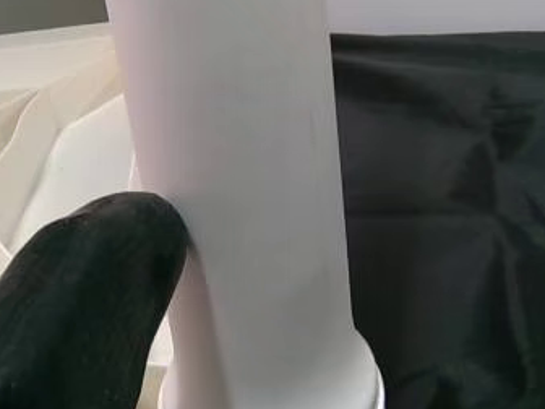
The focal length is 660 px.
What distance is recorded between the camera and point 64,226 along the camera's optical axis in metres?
0.080

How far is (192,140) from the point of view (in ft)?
0.313

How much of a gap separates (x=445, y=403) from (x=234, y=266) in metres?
0.151

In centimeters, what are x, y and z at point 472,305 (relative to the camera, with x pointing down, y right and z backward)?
(4.2, 8.4, -27.3)

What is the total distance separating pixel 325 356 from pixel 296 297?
0.57 inches

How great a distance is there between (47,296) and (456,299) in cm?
23.5

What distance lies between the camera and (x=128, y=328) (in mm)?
81

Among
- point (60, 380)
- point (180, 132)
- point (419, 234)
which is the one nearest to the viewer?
point (60, 380)

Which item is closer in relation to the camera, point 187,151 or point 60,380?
point 60,380

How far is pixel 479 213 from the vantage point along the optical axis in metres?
0.343

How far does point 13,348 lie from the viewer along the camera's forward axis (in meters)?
0.063

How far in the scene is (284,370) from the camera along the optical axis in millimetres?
114

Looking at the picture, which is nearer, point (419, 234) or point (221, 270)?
point (221, 270)

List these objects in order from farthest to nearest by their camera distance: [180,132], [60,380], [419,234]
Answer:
[419,234]
[180,132]
[60,380]

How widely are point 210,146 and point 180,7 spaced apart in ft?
0.067

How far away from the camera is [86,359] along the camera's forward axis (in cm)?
7.1

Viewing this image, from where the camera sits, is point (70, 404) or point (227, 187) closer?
point (70, 404)

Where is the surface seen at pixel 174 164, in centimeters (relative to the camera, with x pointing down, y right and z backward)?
(-0.6, -1.5, -9.9)

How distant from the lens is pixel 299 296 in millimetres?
110

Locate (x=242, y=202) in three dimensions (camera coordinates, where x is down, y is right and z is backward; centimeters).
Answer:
(-0.1, -0.4, -9.9)

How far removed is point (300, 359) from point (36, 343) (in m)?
0.058

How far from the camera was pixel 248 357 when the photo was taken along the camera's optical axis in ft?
0.369

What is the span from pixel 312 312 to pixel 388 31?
0.447 meters
